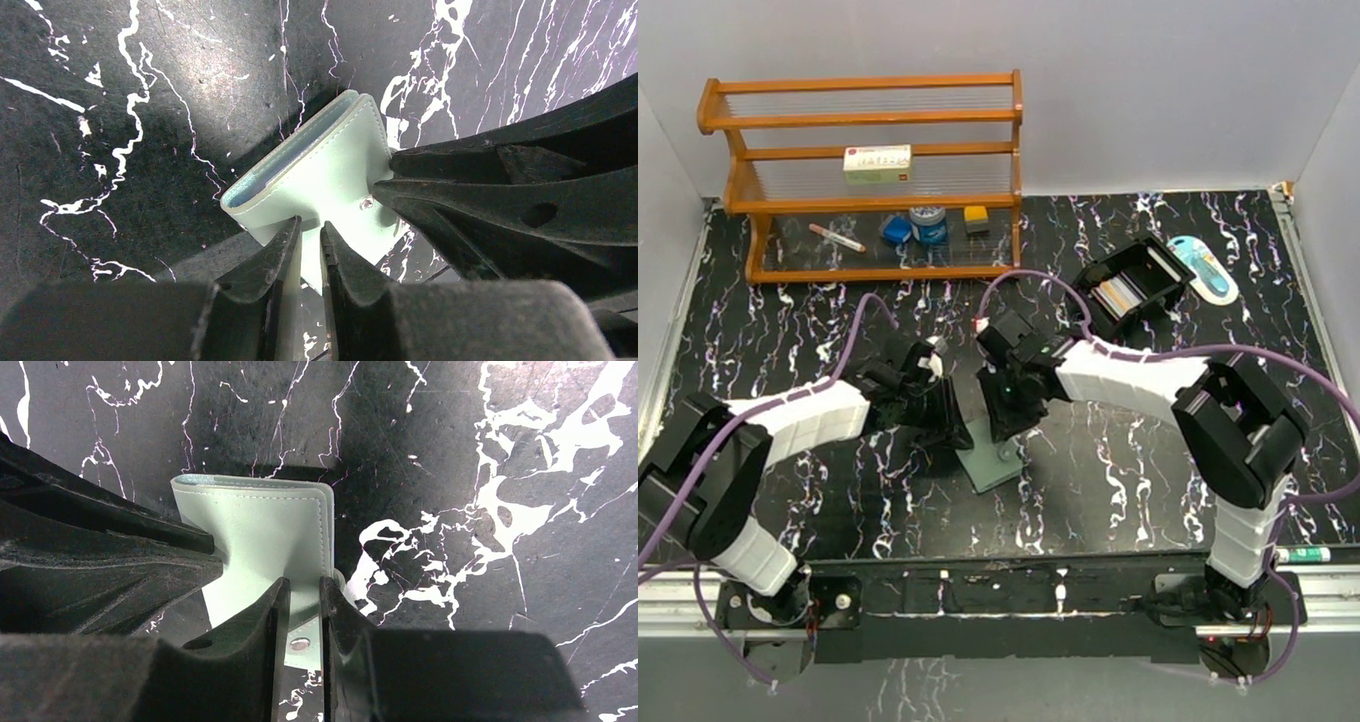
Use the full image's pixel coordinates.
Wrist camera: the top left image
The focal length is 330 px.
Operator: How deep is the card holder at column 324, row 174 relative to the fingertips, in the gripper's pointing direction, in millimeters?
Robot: around 9mm
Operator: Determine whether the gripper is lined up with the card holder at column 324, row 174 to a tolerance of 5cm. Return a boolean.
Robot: true
